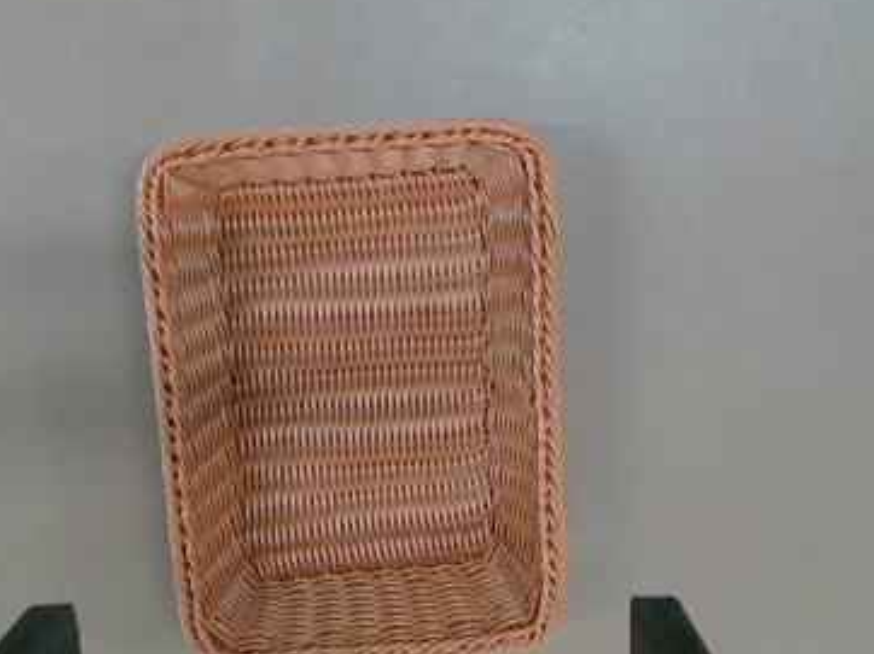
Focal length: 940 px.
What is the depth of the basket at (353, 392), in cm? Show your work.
Actual size ≈ 24.3 cm
Edges: (160, 408), (558, 381)
Size in pixels = √((558 − 160)² + (408 − 381)²) = 399 px
Distance from the camera = focal length × actual size / size in pixels = 940 × 24.3 / 399 = 57.2 cm
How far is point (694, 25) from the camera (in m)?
0.59
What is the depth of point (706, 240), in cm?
61.5
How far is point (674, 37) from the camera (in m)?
0.59
